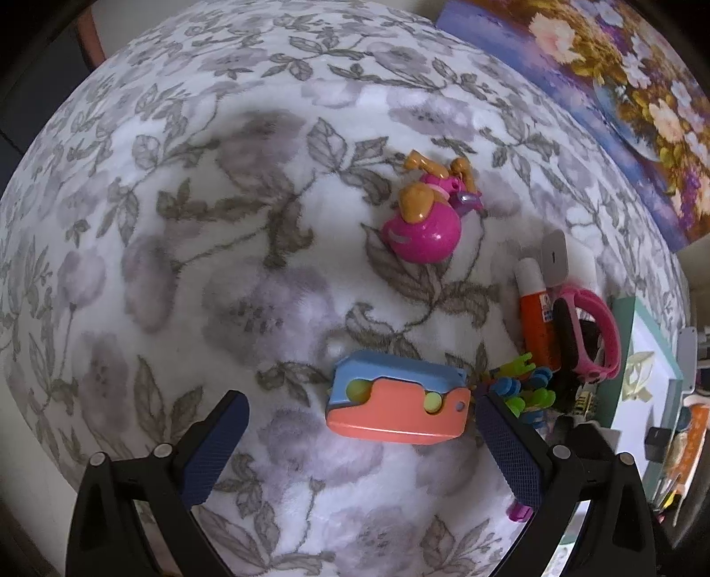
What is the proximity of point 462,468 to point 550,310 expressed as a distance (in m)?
0.113

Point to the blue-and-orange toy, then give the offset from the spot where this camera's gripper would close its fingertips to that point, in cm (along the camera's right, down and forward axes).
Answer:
(397, 400), offset (1.8, 0.5, -1.1)

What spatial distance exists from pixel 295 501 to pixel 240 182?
0.621ft

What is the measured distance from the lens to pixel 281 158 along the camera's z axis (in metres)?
0.147

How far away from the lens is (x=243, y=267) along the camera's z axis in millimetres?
136

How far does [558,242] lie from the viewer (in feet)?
0.493

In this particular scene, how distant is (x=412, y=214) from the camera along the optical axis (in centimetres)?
11.9

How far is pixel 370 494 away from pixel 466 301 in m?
0.126

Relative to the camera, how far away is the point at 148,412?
116 millimetres

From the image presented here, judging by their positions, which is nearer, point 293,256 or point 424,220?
point 424,220

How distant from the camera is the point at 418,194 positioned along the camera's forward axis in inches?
4.60

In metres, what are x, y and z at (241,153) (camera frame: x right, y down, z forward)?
(-0.076, -0.103, 0.143)

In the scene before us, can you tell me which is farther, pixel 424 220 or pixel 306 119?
pixel 306 119

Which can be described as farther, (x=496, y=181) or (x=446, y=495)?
(x=496, y=181)

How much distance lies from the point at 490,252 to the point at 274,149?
0.511 feet

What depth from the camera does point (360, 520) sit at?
0.126 m

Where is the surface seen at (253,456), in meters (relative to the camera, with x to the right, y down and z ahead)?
(-0.057, 0.077, 0.124)

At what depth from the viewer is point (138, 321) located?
12.1 cm
